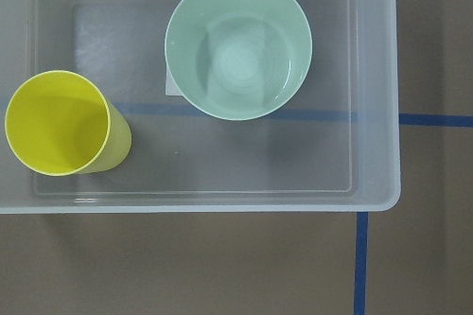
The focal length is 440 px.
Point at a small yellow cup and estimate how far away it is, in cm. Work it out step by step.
Location: (64, 131)
Opposite edges: (61, 71), (72, 173)
Apparent size = √((72 - 61)² + (173 - 71)²) = 103 px
True size ≈ 8.2 cm
Distance from the camera = focal length · true size / apparent size = 440 · 8.2 / 103 = 35.0 cm
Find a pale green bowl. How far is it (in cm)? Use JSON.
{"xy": [238, 41], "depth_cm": 39.9}
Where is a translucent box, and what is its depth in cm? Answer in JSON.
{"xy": [323, 154], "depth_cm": 39.7}
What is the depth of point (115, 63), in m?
0.401
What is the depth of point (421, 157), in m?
0.396
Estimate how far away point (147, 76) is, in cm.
40.0
